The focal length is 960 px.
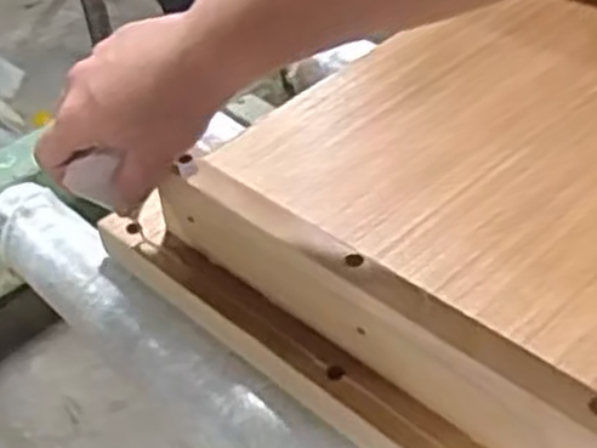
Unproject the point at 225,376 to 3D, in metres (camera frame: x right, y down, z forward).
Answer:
(-0.042, 0.087, 0.539)

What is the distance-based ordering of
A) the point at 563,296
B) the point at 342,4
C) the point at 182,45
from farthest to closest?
the point at 563,296
the point at 182,45
the point at 342,4

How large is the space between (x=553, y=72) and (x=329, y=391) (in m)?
0.324

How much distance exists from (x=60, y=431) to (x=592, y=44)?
101.1cm

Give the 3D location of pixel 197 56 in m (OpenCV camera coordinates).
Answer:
(-0.049, -0.080, 0.456)

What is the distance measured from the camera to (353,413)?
0.486 metres

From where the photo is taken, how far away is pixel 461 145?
644 mm

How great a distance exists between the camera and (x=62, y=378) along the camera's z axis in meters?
1.487

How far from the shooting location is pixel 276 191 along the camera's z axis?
0.626m

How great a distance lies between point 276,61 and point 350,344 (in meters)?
0.153

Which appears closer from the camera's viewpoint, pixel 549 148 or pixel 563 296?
pixel 563 296

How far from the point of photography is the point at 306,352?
513 millimetres

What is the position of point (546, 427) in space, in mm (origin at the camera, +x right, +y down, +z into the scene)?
(104, 87, 423)

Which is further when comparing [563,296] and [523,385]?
[563,296]

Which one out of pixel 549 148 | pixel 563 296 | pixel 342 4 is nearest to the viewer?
pixel 342 4

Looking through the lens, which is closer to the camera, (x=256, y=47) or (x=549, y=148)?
(x=256, y=47)

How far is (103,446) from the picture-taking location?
138.9 cm

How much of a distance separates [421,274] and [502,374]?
13.2 cm

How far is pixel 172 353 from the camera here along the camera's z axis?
1.833 feet

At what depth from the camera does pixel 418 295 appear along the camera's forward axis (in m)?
0.465

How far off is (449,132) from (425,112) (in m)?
0.029

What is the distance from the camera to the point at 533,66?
0.707 m

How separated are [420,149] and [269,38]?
0.228m
